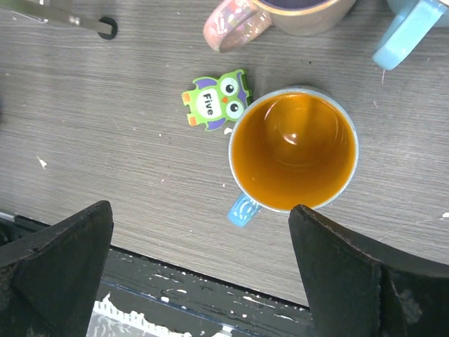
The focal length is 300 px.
Give the distance from the end effector fingertips to the blue butterfly cup at pixel (423,19). Use centimeters. Reply in plain English.

My estimate: 16.5 cm.

Would the tool's pointing direction hit within 2.8 cm of the green owl block? Answer yes or no.

no

